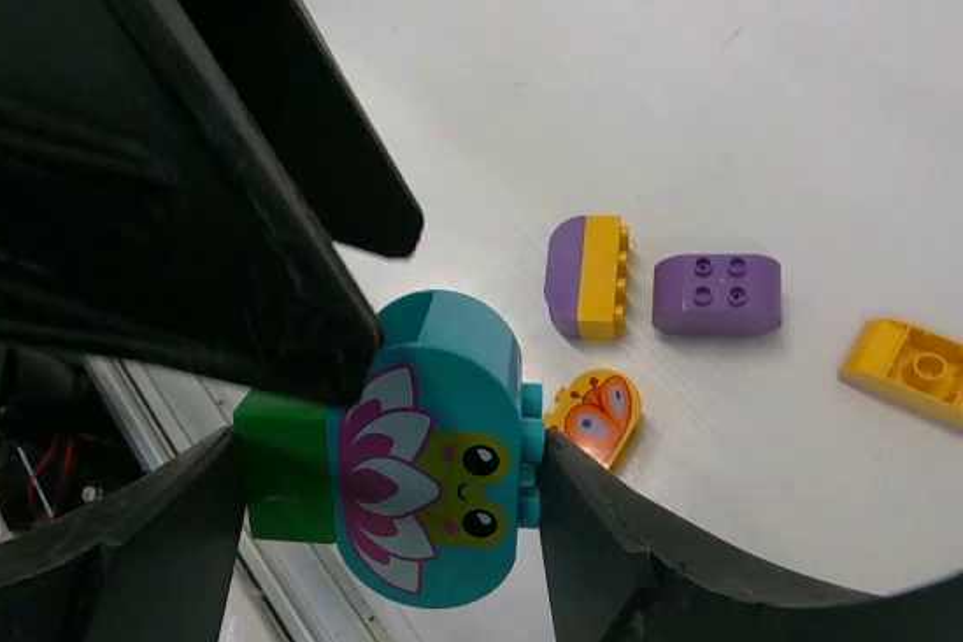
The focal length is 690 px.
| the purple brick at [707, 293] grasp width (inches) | 1.6 |
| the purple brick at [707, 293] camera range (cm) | 34.3 |
